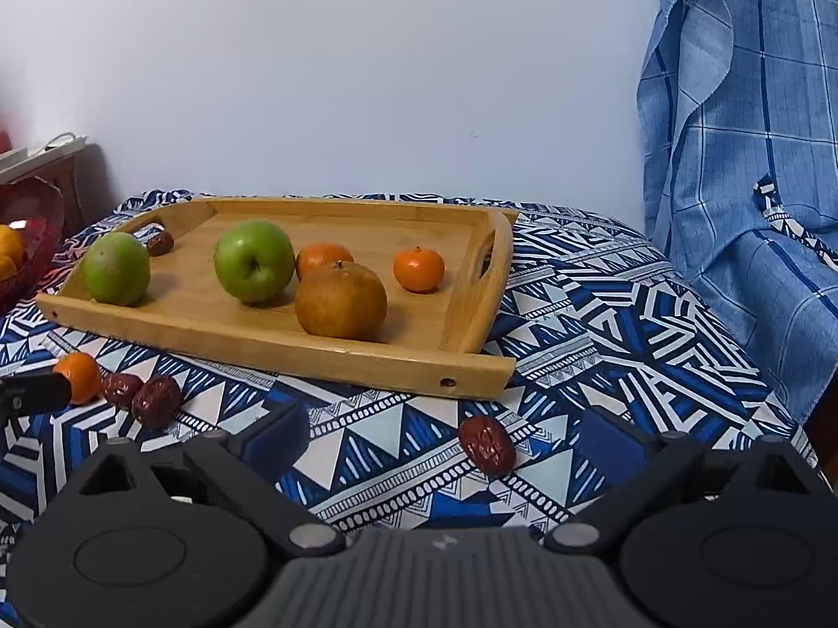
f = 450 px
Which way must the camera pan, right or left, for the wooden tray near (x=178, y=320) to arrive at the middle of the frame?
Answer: left
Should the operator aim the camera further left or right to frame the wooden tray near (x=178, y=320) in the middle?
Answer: left
